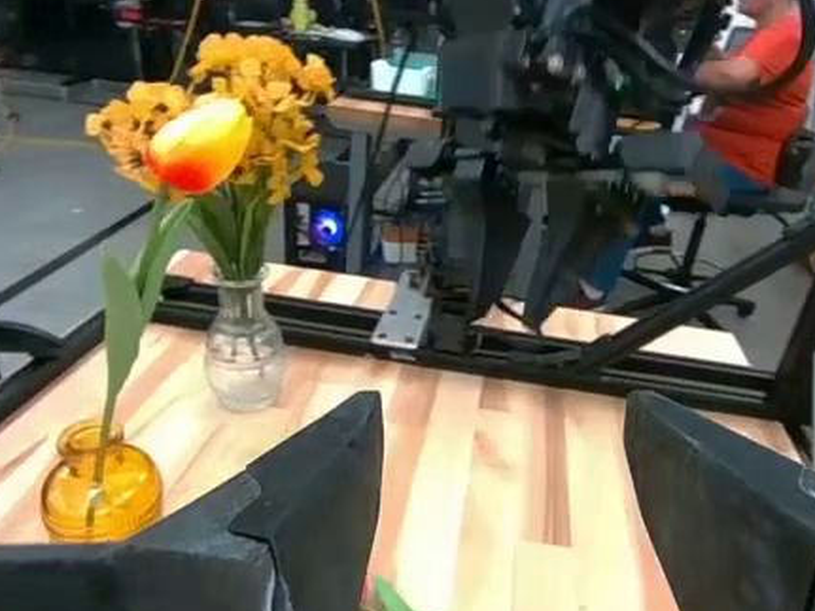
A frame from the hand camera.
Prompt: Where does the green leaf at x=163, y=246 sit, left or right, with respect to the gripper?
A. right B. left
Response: B.

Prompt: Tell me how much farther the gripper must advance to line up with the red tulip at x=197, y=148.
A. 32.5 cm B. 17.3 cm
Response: B.

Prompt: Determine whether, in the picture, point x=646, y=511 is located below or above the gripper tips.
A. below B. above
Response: A.

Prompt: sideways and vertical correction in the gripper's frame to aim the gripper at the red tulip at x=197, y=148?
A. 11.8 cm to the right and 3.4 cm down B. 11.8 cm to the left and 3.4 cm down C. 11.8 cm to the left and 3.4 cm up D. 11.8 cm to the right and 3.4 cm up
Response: C.

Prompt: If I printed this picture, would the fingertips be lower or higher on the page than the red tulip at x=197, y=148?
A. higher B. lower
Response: B.

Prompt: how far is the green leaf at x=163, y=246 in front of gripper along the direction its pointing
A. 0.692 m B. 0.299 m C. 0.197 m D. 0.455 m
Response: C.

